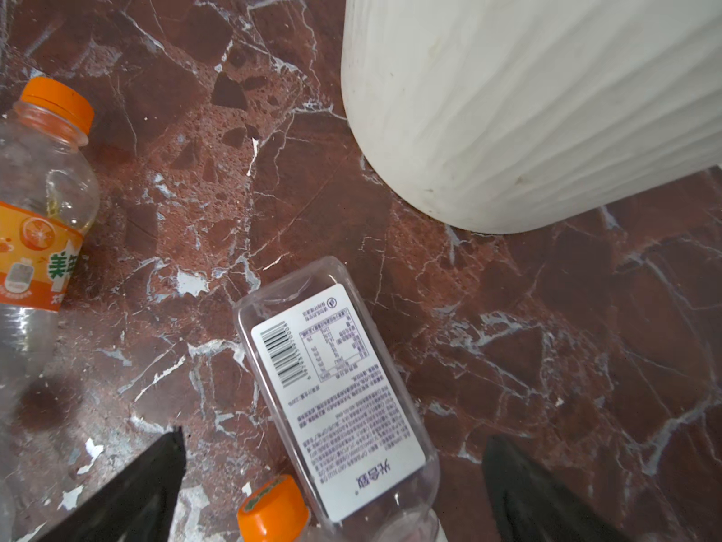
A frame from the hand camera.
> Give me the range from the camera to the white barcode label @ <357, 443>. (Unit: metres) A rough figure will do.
around 0.15 metres
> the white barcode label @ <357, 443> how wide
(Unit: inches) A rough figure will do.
around 2 inches
